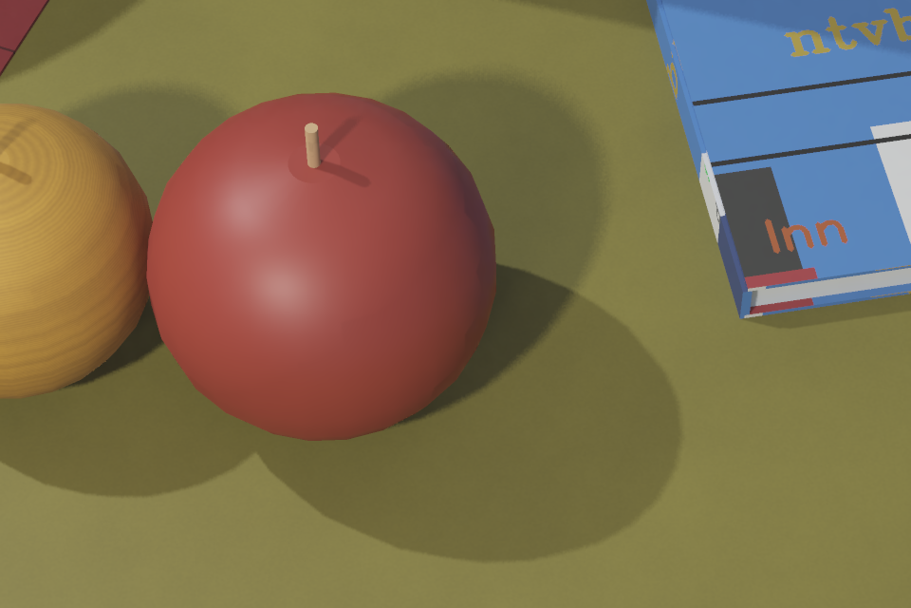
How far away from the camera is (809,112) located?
1.997 feet

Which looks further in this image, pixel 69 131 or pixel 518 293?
pixel 518 293

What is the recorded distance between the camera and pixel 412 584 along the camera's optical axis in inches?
21.64

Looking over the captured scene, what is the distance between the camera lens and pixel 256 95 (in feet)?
2.058

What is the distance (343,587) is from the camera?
54.9cm

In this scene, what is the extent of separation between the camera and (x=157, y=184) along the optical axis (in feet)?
2.008

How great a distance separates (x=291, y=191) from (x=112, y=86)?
0.115 metres

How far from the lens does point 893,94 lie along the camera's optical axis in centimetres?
61.2

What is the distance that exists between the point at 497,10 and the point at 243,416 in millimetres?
140

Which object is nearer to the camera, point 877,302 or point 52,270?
point 52,270

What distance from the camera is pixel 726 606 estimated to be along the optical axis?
546mm

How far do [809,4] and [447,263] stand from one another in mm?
139

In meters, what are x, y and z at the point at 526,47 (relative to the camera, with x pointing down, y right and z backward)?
(-0.059, 0.016, -0.635)

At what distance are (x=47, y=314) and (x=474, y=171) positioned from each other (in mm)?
114

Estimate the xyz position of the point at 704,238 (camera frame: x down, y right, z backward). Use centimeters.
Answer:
(-1.4, 5.4, -60.1)

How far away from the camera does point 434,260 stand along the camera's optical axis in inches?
20.89

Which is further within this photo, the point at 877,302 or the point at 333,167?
the point at 877,302

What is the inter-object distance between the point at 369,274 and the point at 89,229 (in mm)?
59

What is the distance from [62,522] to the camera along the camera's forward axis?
559 mm

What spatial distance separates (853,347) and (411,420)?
0.309 ft

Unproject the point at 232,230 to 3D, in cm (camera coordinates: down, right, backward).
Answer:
(-1.4, -4.2, -52.8)
